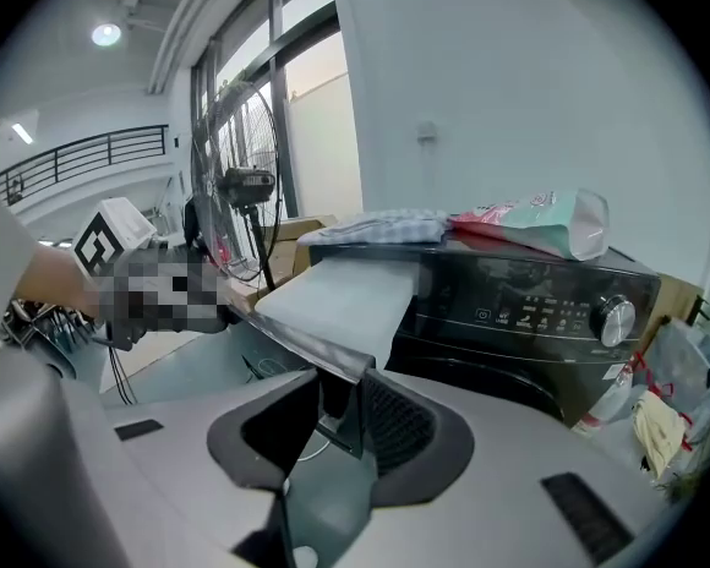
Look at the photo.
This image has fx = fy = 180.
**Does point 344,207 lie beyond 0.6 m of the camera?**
Yes

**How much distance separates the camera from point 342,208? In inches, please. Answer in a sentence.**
The camera is separated from point 342,208 by 60.5 in.

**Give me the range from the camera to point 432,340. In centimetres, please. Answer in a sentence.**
The distance from the camera to point 432,340 is 26.8 cm.

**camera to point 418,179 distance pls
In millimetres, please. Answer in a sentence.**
Along the camera's viewing axis, point 418,179 is 841 mm out.

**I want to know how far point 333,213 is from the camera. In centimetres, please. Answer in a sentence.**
Point 333,213 lies at roughly 159.8 cm from the camera.

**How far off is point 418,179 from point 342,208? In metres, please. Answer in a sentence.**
The straight-line distance between point 342,208 and point 418,179 is 0.828 m.

